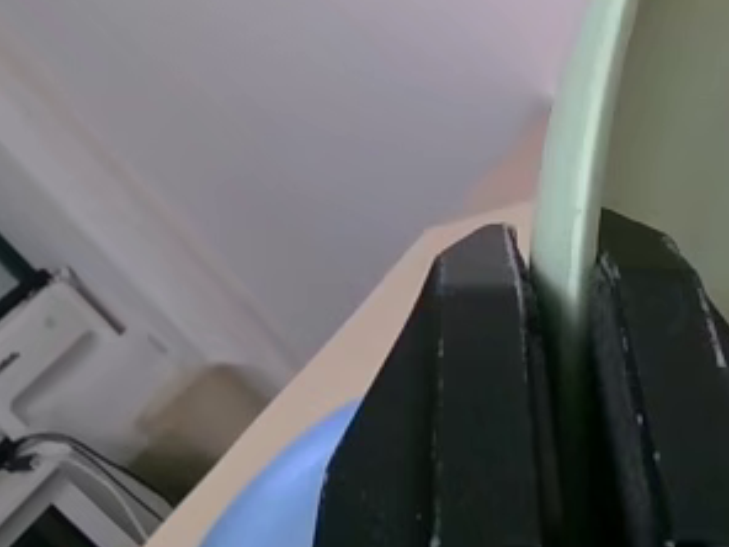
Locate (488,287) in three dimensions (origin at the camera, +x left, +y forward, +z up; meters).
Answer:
(-0.010, 0.075, -0.001)

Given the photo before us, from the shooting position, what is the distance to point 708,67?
11.7 centimetres

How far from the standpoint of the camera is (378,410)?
7.1 centimetres

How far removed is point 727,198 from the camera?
0.121 m

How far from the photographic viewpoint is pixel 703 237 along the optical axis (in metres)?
0.117

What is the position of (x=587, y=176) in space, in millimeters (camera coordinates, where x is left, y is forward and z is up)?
(-18, 78, 8)

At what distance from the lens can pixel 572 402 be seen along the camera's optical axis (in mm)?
76

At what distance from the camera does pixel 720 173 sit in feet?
0.393

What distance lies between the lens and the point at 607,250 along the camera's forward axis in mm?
77

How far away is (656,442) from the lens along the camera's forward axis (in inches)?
2.52

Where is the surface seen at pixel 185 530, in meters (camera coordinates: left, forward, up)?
(0.128, 0.736, -0.184)

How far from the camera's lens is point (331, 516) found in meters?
0.066
